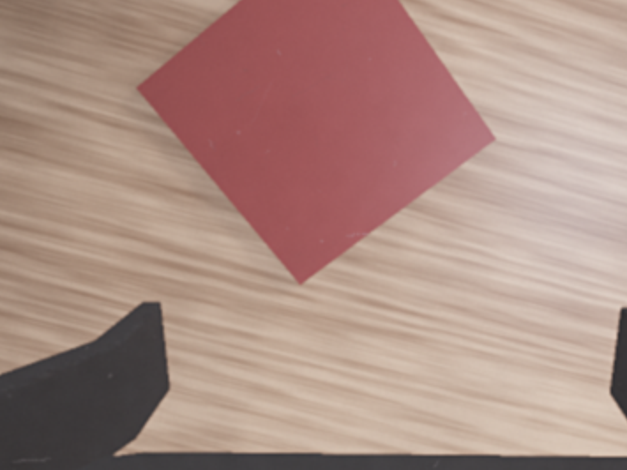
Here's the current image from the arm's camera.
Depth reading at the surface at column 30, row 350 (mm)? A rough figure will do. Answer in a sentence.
In this image, the depth of the surface at column 30, row 350 is roughly 290 mm.
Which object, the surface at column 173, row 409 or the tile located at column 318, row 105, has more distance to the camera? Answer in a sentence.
Of the pair the surface at column 173, row 409 and the tile located at column 318, row 105, the one farther out is the surface at column 173, row 409.
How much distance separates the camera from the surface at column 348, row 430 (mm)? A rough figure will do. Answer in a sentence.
From the lens, the surface at column 348, row 430 is about 281 mm away.
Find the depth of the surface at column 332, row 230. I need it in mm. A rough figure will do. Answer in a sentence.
The range from the camera to the surface at column 332, row 230 is 257 mm.
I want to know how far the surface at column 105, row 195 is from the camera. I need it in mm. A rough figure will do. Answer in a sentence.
The picture puts the surface at column 105, row 195 at a depth of 270 mm.
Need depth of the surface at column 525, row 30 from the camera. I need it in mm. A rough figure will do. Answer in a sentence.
Along the camera's viewing axis, the surface at column 525, row 30 is 235 mm out.
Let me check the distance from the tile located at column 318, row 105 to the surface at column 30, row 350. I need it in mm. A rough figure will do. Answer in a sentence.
The distance separating the tile located at column 318, row 105 and the surface at column 30, row 350 is roughly 168 mm.
